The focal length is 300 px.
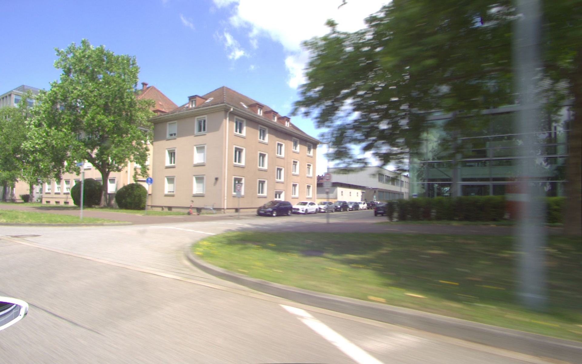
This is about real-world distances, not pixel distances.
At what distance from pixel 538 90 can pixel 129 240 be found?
1128 cm

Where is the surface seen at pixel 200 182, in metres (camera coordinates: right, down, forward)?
(-9.42, -0.50, 30.73)

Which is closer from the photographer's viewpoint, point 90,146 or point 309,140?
point 90,146

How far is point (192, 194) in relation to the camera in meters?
30.9

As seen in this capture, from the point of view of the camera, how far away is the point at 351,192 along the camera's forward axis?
195 ft

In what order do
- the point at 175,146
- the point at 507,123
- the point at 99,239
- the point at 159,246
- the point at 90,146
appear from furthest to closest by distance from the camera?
the point at 507,123, the point at 175,146, the point at 90,146, the point at 99,239, the point at 159,246

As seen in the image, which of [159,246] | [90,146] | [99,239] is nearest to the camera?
[159,246]

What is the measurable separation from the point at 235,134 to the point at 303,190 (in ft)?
50.4

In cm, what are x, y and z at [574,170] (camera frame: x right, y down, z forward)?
(808, -47, 851)

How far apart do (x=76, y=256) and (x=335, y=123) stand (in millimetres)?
8212

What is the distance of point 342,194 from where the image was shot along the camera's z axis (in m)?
55.4

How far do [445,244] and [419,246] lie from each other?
0.97m

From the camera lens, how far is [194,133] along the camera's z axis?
102ft

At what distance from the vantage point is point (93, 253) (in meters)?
7.63

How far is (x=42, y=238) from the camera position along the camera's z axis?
10.8 meters

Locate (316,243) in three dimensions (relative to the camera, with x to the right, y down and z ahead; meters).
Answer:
(0.78, 1.65, 9.08)

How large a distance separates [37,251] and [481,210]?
19.4m

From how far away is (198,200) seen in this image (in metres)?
30.5

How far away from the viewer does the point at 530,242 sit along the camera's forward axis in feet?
11.7

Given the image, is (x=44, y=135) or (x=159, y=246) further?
(x=44, y=135)

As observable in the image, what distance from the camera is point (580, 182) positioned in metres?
8.39

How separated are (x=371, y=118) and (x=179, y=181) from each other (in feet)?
91.3

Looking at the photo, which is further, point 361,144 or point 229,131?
point 229,131
